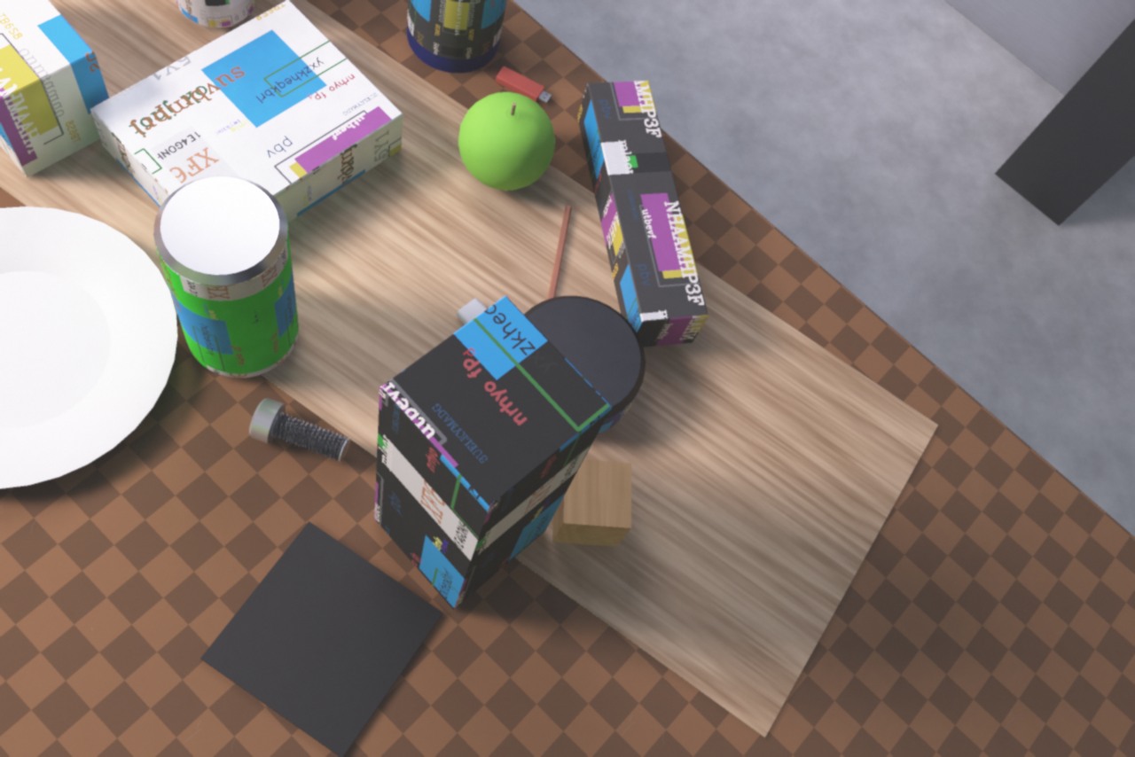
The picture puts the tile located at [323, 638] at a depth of 60 cm.
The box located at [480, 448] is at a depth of 46 cm.
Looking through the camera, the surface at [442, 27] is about 74 cm away.
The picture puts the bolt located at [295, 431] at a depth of 63 cm.
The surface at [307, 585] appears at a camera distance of 61 cm.
